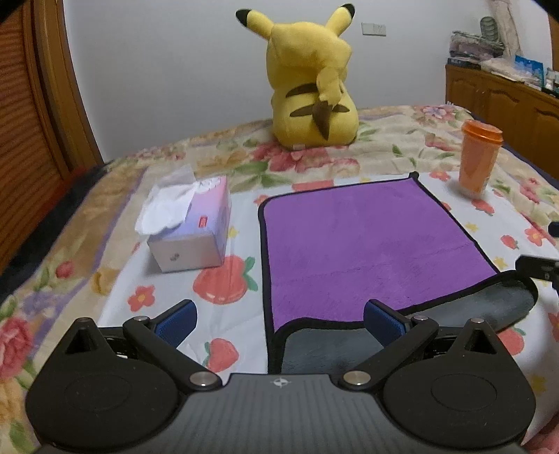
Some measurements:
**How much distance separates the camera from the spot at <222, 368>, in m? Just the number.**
0.214

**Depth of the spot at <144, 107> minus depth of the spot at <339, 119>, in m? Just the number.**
0.748

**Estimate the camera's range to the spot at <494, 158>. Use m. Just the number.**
0.315

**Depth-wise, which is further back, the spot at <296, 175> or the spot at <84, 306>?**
spot at <296, 175>

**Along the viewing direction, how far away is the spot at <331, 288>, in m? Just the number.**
0.270

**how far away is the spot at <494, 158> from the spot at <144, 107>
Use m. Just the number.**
1.757

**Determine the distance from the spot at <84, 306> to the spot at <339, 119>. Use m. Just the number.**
0.653

